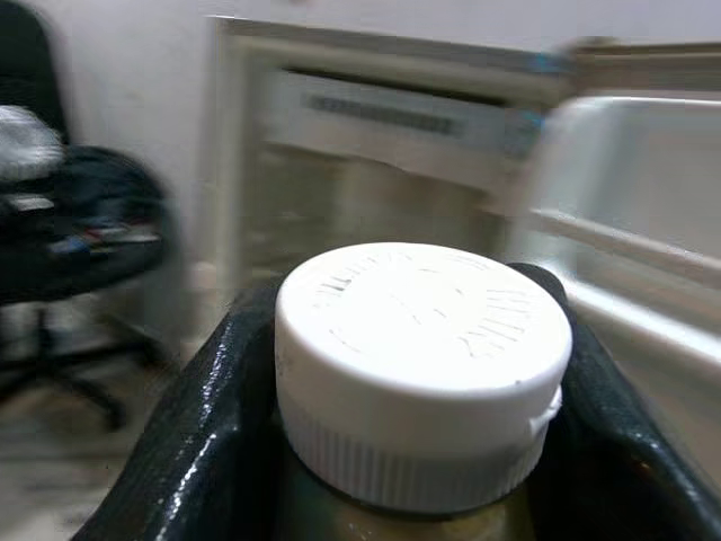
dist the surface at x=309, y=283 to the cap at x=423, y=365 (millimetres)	21
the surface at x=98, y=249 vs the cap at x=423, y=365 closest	cap at x=423, y=365
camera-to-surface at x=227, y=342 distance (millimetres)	66
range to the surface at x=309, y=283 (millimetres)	66
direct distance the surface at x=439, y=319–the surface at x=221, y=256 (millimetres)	610
